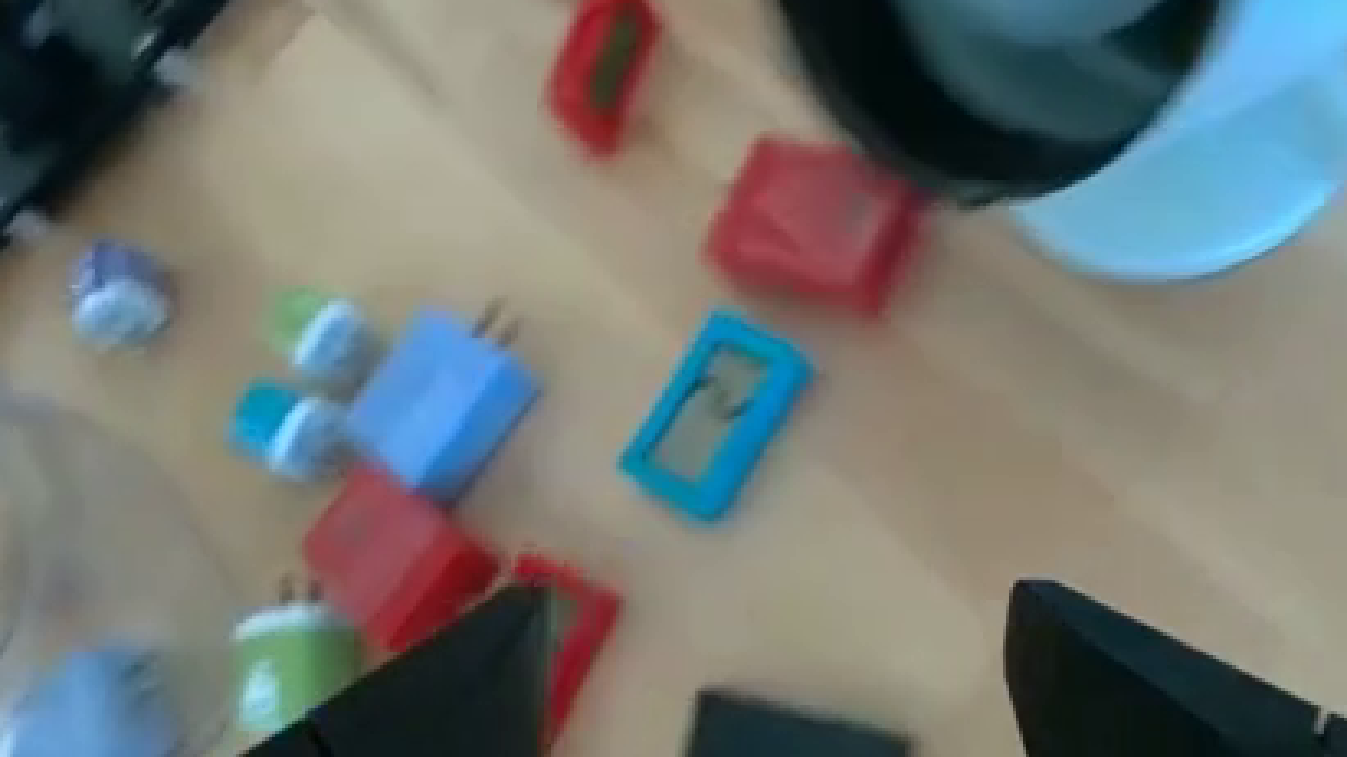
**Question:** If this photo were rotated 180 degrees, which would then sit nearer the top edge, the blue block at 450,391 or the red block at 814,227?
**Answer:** the blue block

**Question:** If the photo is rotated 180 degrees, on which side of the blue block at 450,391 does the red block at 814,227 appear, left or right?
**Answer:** left

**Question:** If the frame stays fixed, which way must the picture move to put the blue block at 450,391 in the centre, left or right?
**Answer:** right

